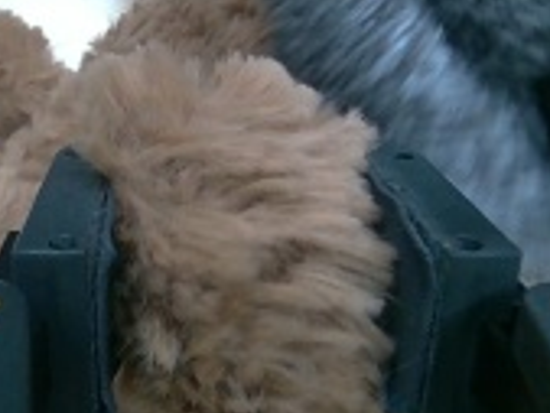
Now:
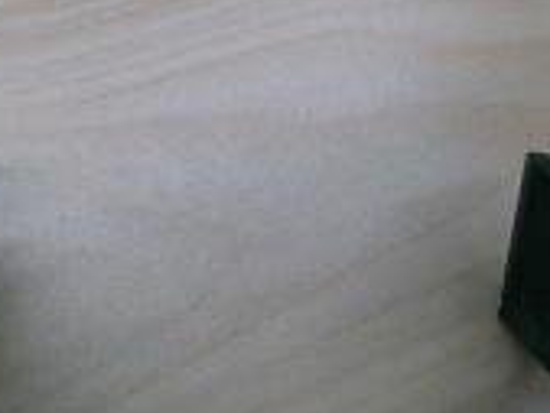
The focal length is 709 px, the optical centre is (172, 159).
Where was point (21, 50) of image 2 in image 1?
out of view
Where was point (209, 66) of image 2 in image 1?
out of view
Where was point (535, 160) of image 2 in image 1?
on the gripper
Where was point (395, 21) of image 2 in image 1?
out of view
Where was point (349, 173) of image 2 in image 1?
out of view
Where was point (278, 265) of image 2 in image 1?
out of view
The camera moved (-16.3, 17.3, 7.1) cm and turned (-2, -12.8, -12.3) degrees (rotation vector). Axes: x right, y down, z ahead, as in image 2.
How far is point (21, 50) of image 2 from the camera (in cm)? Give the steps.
In image 1: out of view, so can't triangulate
Depth ≈ 12.4 cm
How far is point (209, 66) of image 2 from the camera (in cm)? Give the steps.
In image 1: out of view, so can't triangulate
Depth ≈ 12.3 cm
